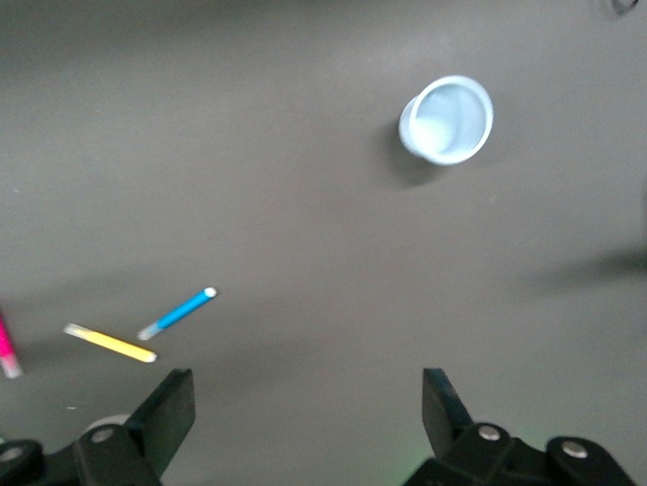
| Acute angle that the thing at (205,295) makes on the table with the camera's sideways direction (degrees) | 33 degrees |
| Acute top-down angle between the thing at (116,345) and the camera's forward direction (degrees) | 72 degrees |
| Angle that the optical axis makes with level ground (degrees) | 78 degrees |
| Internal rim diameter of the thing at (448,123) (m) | 0.082 meters |
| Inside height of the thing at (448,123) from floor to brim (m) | 0.097 meters |
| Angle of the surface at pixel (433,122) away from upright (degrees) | 85 degrees |
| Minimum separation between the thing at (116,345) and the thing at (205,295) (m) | 0.011 meters |
